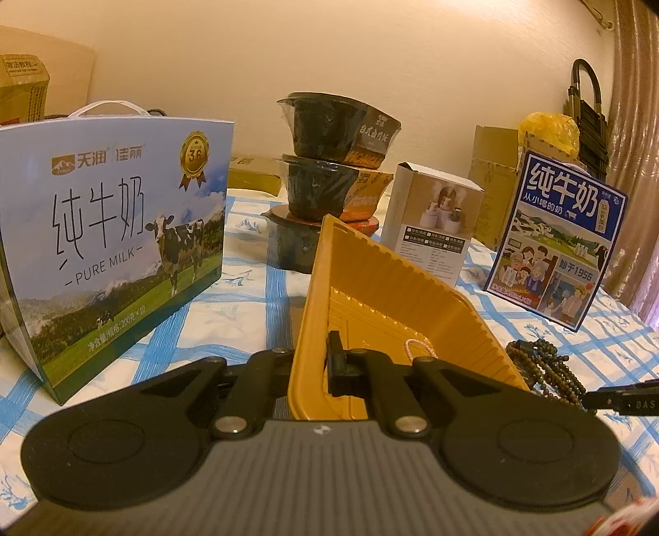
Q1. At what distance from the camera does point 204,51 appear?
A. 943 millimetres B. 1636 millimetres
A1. A

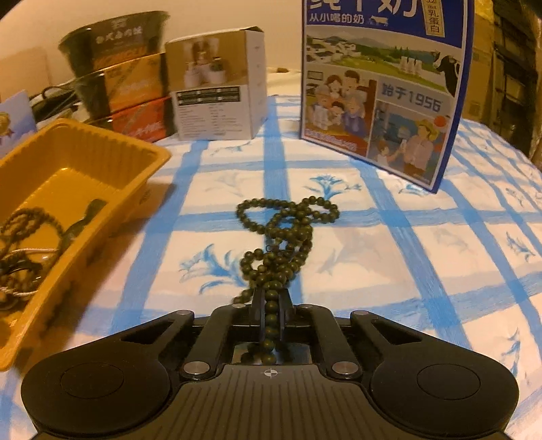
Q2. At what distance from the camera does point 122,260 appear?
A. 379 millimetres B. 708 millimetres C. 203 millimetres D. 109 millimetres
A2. C

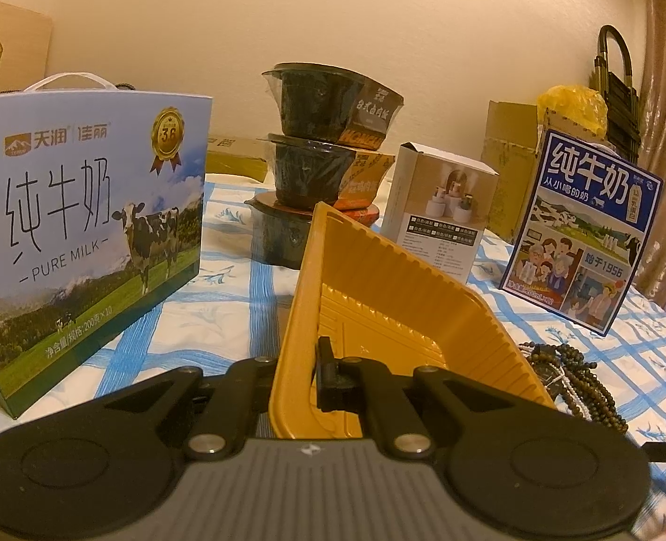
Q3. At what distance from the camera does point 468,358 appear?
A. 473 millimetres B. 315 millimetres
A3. B

